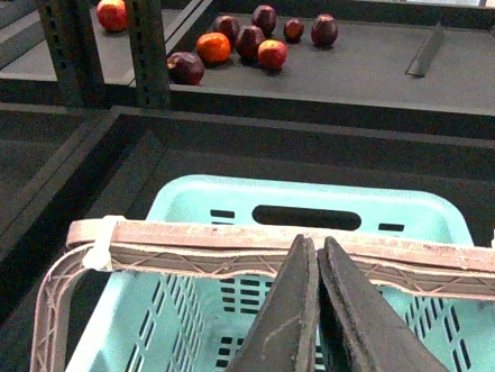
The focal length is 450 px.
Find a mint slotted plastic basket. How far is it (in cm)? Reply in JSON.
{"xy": [163, 334], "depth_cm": 38.9}
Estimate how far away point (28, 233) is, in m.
0.571
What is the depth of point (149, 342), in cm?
36.2
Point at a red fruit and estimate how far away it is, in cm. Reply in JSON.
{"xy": [272, 52], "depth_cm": 114.7}
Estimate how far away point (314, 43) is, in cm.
132.5
